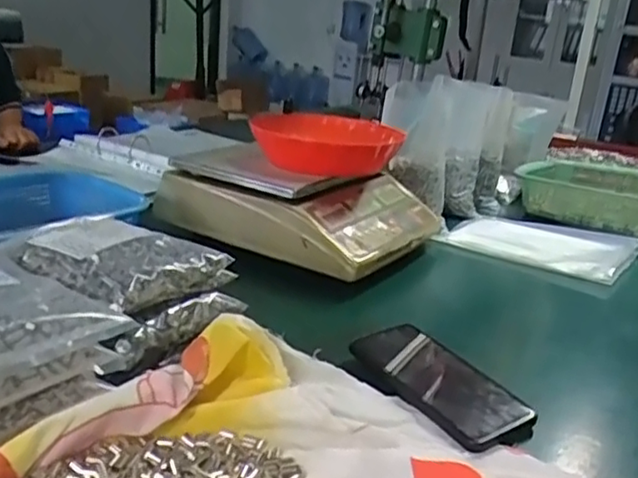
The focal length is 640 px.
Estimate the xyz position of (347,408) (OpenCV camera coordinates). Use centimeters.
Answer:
(2.3, 13.8, 51.8)

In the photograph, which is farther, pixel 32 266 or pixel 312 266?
pixel 312 266

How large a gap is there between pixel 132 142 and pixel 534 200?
2.312 feet

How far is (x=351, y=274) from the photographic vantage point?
0.722 meters

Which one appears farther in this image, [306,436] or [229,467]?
[306,436]

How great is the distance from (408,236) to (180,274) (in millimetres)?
383

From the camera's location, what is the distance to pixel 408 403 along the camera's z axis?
0.529 metres

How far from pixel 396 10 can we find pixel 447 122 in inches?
19.75

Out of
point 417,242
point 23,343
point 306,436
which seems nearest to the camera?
point 23,343

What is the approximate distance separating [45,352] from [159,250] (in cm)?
16.1

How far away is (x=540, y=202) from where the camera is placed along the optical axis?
108.3 centimetres

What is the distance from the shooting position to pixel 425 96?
0.970 metres

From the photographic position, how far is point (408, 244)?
82.3cm

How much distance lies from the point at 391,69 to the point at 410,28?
0.403 ft

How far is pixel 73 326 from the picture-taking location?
42.6 centimetres

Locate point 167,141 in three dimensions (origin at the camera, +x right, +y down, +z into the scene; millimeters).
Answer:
(-308, -200, 1298)

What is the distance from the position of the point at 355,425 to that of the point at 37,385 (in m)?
0.221

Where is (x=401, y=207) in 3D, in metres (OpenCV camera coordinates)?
(0.114, -0.043, 0.876)

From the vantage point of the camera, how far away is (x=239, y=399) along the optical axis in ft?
1.587

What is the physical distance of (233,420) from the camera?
1.557 feet

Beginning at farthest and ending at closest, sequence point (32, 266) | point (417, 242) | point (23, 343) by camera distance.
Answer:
point (417, 242) → point (32, 266) → point (23, 343)

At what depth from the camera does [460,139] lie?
3.589 ft

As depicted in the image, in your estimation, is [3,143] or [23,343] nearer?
[23,343]
